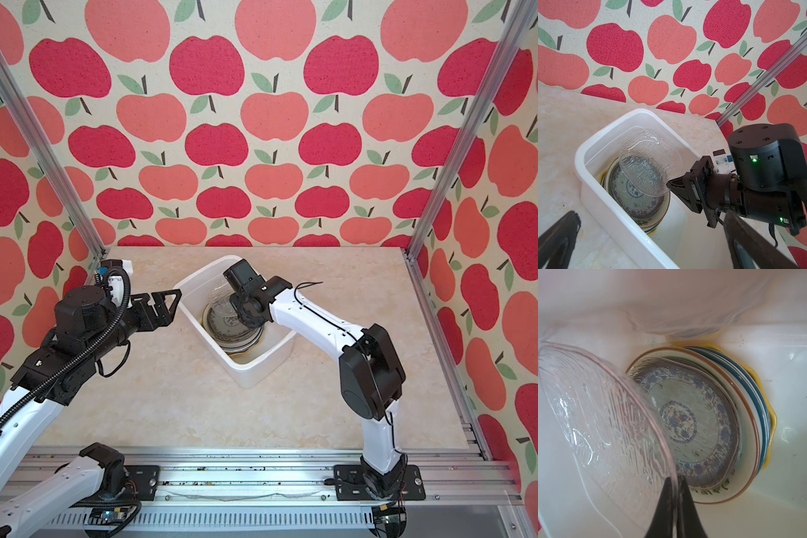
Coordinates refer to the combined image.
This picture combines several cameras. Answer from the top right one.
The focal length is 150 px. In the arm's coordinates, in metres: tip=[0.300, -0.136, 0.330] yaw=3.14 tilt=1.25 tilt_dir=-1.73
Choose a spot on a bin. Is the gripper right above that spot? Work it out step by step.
Bin: pixel (639, 111)
Where the gripper would land: (585, 262)
Offset right in the picture ≈ 0.036 m
Offset up in the picture ≈ 0.260 m
Picture right, in the arm's axes = (cos(yaw), sin(yaw)) = (cos(3.14), sin(3.14)) = (-1.000, 0.002)
Picture up, in the arm's axes = (-sin(yaw), cos(yaw)) = (-0.002, -1.000)
Move = offset right · picture right + offset up · picture up = 0.036 · (-1.000, 0.002) + 0.260 · (-0.002, -1.000) = (-0.037, -0.260) m
Goal = tip + move = (0.300, -0.136) + (-0.037, -0.260) = (0.263, -0.396) m
Distance to move = √((-0.037)² + (-0.260)²) = 0.263 m
Lined up (within 0.02 m)? 0.263 ≥ 0.02, so no
